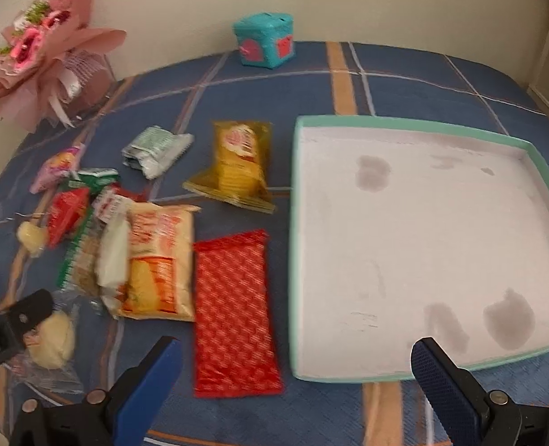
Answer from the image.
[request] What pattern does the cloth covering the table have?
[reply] It has crossing tan and pale stripes on a dark blue background.
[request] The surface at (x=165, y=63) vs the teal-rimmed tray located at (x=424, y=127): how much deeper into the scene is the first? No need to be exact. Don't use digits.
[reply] ten inches
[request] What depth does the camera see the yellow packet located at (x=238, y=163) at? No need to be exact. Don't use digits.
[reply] eight inches
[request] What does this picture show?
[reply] It shows an assortment of packets and wrapped snacks beside a pale tray on a dark blue striped cloth, with black gripper fingers at the edges.
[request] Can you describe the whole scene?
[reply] A dark blue striped cloth covers a surface, with a mix of colourful packets on the left and a large, empty pale tray on the right. A pink wrapped bouquet sits in the top left corner and a small teal box stands at the back near a plain wall. Black gripper fingers reach in from the bottom and left edges.
